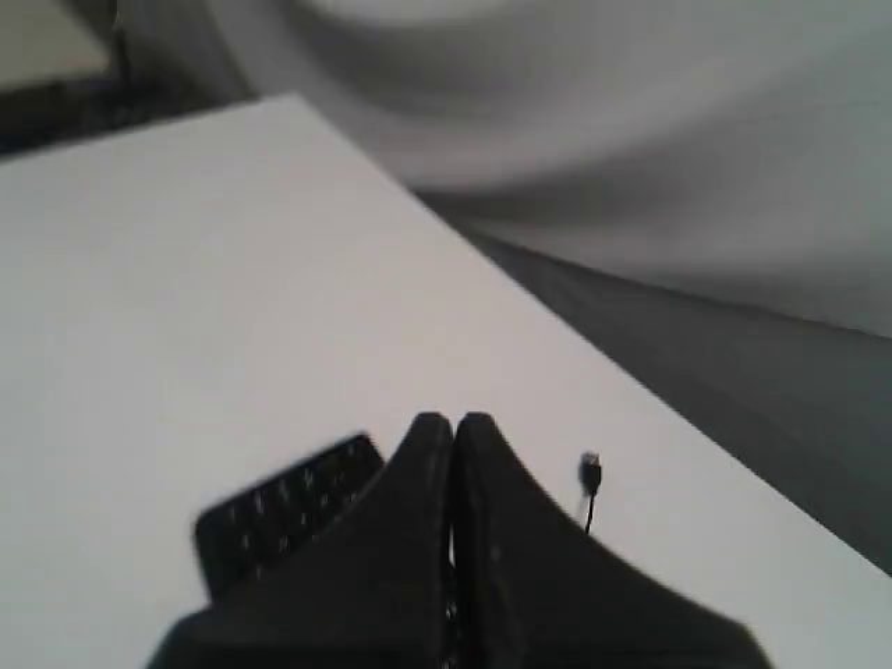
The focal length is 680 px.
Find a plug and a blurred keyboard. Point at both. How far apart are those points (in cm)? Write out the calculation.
Plug: pixel (593, 473), depth ≈ 55.2 cm
Blurred keyboard: pixel (286, 509), depth ≈ 50.1 cm
Gap across the image ≈ 23.4 cm
Depth gap = 55.2 - 50.1 = 5.1 cm
Total distance = √(gap across the image² + depth gap²) = √(23.4² + 5.1²) = 23.9 cm
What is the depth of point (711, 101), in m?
0.660
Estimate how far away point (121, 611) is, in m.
0.449
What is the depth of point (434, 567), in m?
0.069
